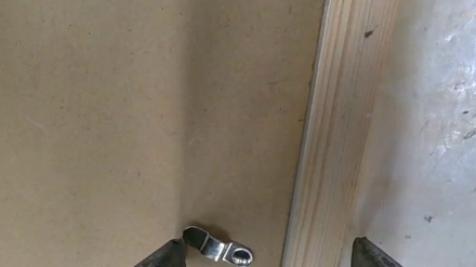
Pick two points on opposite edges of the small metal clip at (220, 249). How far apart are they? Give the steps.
True size: about 2.4 cm
Opposite edges: (183, 234), (251, 262)
Size in the image = sqrt((251 - 183)^2 + (262 - 234)^2) = 74 px
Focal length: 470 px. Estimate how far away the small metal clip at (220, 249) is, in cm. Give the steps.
Distance = focal length * true size / size in the image = 470 * 2.4 / 74 = 15.2 cm
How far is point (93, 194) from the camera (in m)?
0.151
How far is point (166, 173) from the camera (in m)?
0.145
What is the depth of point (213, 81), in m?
0.132
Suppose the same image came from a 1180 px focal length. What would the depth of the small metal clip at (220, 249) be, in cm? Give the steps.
Distance = focal length * true size / size in the image = 1180 * 2.4 / 74 = 38.3 cm
